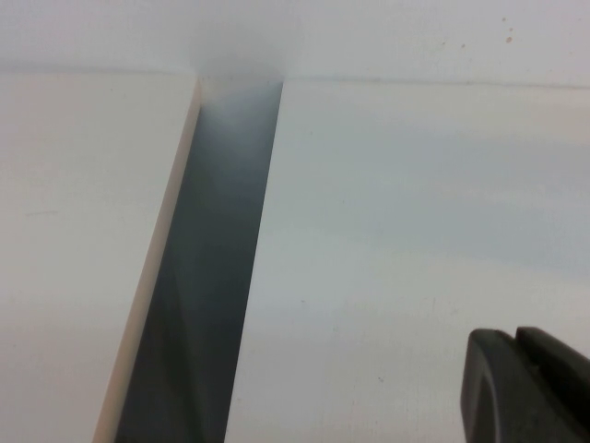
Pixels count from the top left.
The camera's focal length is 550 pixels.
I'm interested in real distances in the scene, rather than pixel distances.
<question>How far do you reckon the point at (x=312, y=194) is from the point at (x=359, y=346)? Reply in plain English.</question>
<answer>It's about 15.2 cm.</answer>
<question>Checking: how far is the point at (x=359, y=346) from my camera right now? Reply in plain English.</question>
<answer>The point at (x=359, y=346) sits about 36.9 cm away.</answer>
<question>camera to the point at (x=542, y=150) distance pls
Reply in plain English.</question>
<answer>It's about 52.8 cm away.</answer>
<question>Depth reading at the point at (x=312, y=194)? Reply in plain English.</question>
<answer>47.3 cm, roughly.</answer>
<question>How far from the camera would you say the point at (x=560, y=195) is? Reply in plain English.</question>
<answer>I'd estimate 47.8 cm.</answer>
